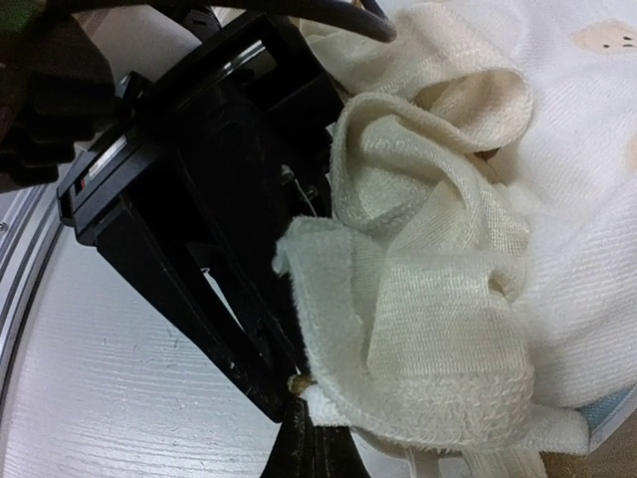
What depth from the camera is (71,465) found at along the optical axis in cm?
14.8

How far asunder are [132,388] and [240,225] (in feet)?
0.572

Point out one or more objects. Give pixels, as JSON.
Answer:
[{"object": "white cushion tie", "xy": [348, 399]}]

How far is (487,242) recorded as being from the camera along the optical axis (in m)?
0.073

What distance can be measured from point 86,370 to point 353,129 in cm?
22.8

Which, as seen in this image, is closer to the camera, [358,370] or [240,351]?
[358,370]

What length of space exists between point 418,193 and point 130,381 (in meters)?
0.204

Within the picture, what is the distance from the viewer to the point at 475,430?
0.048m

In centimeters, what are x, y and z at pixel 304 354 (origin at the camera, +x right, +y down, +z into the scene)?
(-0.2, 2.9, 8.4)

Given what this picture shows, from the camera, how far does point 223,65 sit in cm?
8.5

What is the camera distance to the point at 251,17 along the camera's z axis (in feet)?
0.257

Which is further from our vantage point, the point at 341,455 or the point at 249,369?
the point at 249,369

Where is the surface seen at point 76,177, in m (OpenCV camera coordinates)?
(-0.080, -0.021, 0.096)

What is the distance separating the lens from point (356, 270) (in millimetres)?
72

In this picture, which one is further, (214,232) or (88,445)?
(88,445)

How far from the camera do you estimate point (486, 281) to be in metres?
0.062

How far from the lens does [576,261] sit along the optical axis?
60 mm

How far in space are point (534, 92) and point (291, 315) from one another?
10.4 cm
